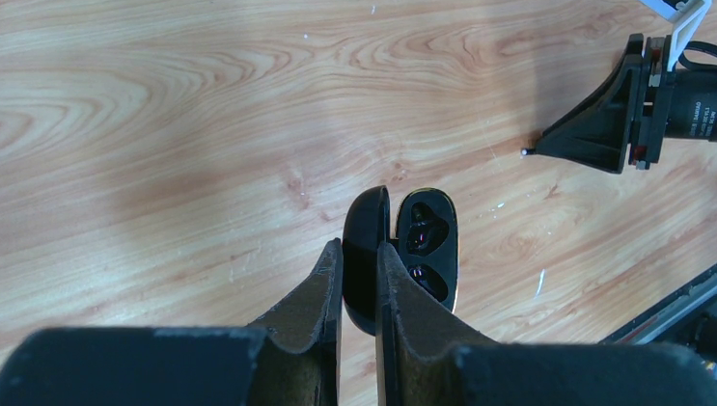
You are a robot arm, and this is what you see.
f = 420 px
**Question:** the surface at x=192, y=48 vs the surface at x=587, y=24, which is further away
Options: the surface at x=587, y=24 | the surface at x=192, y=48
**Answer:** the surface at x=587, y=24

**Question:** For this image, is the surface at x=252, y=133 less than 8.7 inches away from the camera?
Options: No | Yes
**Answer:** No

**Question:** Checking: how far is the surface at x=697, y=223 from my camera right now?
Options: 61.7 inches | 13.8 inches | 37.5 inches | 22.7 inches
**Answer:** 22.7 inches

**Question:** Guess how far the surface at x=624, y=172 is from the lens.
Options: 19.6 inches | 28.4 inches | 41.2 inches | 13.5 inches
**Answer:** 19.6 inches

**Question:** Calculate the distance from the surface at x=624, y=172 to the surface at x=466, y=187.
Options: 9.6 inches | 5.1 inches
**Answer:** 9.6 inches

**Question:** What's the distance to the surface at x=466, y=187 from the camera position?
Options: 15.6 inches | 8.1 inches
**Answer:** 15.6 inches

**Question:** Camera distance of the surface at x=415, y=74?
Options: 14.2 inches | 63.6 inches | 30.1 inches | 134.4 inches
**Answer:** 14.2 inches

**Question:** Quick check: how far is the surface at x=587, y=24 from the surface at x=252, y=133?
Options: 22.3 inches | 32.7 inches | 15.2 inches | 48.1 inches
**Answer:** 15.2 inches

